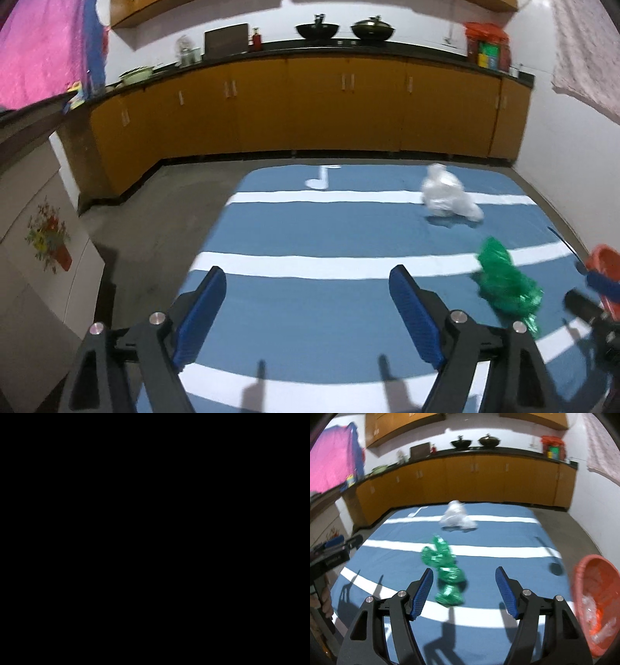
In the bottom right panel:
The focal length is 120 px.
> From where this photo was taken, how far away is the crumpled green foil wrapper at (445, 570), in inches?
7 in
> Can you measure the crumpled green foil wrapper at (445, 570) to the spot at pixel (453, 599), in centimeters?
4 cm
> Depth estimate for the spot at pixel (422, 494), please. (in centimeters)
158 cm
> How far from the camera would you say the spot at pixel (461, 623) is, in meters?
0.13 m
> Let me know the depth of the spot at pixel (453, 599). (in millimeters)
152 mm
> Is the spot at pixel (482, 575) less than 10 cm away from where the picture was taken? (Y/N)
N
